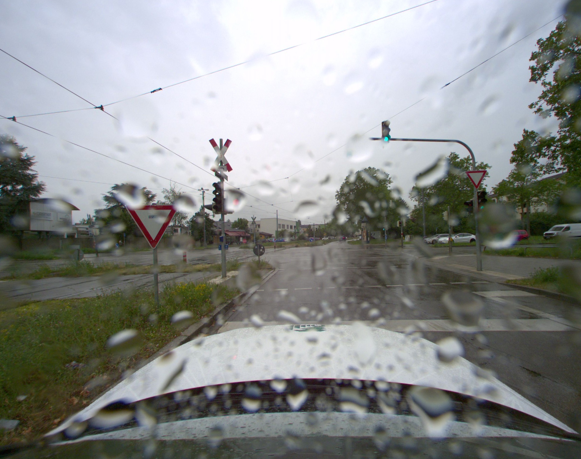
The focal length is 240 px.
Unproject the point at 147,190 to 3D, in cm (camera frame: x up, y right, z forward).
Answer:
(1096, -4085, 7050)

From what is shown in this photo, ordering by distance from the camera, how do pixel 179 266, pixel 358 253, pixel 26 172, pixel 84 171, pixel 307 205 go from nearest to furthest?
pixel 84 171, pixel 179 266, pixel 358 253, pixel 307 205, pixel 26 172

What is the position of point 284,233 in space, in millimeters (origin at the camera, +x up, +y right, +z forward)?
(-1394, -1778, 77671)

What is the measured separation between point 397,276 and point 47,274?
1467 centimetres

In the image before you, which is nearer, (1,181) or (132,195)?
(1,181)

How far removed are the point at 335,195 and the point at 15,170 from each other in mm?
54013

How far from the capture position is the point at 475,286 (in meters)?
6.40

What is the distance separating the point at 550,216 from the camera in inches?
1956

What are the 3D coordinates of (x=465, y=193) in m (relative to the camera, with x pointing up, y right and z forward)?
(5.48, 27.23, 35.32)

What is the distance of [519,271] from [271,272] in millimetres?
9303

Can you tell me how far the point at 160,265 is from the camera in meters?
14.1

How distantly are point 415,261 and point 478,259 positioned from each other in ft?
10.1

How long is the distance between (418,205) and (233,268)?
1517 inches

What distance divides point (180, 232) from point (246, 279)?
39179mm

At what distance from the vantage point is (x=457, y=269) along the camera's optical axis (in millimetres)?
9539

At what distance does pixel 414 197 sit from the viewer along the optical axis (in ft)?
130

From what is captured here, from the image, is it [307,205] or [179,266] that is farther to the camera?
[307,205]

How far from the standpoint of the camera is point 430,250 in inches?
751

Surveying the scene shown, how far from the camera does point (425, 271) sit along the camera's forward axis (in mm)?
9383

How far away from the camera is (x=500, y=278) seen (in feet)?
24.1

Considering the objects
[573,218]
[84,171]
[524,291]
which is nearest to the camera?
[84,171]

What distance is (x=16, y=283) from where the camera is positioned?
9.46 metres

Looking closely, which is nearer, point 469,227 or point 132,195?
point 469,227
